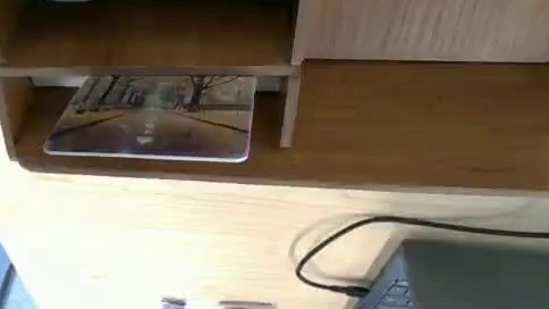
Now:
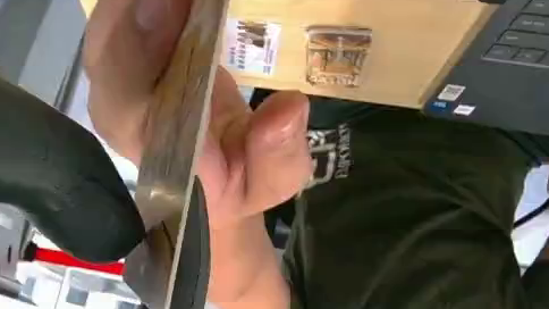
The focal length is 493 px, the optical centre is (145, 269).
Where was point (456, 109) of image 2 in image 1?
out of view
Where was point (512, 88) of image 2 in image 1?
out of view
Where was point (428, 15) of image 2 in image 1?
[311, 298]
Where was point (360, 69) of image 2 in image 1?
out of view
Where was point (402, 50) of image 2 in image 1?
out of view
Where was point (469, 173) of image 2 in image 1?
out of view
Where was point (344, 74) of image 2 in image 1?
out of view
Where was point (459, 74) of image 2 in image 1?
out of view
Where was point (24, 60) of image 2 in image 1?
out of view
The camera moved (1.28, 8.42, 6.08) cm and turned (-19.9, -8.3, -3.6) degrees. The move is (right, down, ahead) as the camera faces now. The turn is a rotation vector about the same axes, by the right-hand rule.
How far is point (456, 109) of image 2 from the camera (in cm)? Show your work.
In image 1: out of view, so can't triangulate
Depth by eye ≈ 50.2 cm
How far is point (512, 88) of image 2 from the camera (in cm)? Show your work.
In image 1: out of view, so can't triangulate
Depth by eye ≈ 45.0 cm
